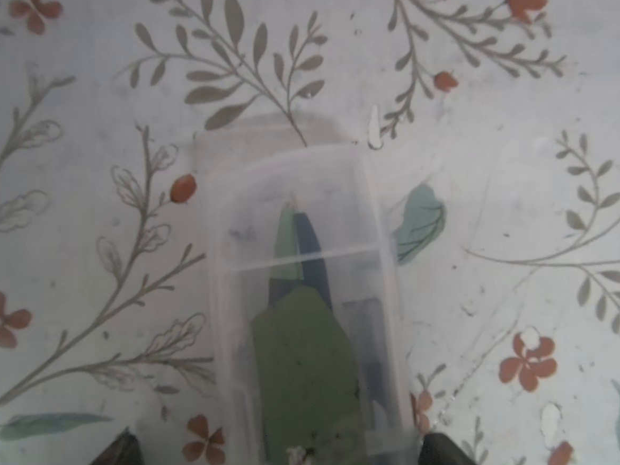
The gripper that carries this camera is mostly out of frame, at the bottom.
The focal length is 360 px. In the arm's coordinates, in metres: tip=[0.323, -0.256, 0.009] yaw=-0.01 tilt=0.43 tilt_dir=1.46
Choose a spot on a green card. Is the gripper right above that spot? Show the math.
Green card: at (310, 390)
Going straight down, the gripper lands at: (291, 451)
Error right in the picture ≈ 0.004 m
Error up in the picture ≈ 0.021 m
Picture right, in the arm's axes = (cos(yaw), sin(yaw)) = (cos(-0.01), sin(-0.01)) = (1.000, -0.010)
Picture up, in the arm's axes = (-sin(yaw), cos(yaw)) = (0.010, 1.000)
Move = error right × picture right + error up × picture up = 0.004 × (1.000, -0.010) + 0.021 × (0.010, 1.000) = (0.004, 0.021) m
Goal = tip + move = (0.323, -0.256) + (0.004, 0.021) = (0.327, -0.235) m
Distance to move = √(0.004² + 0.021²) = 0.021 m
Lined up (within 0.02 m)? 0.021 ≥ 0.02, so no
